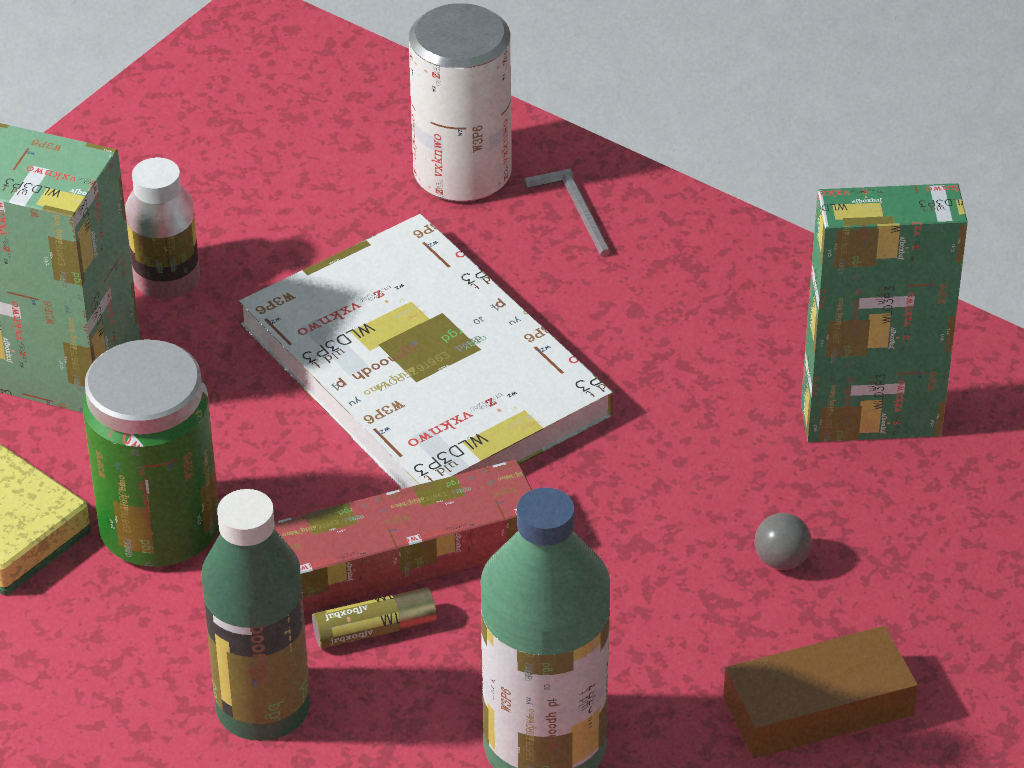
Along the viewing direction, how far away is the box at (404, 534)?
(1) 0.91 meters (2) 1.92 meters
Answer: 2
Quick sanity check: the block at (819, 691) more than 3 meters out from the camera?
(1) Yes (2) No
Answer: 2
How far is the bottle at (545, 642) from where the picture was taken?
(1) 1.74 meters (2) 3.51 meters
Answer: 1
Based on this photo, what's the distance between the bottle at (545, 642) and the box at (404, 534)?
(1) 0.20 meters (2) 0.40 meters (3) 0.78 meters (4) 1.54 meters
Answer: 1
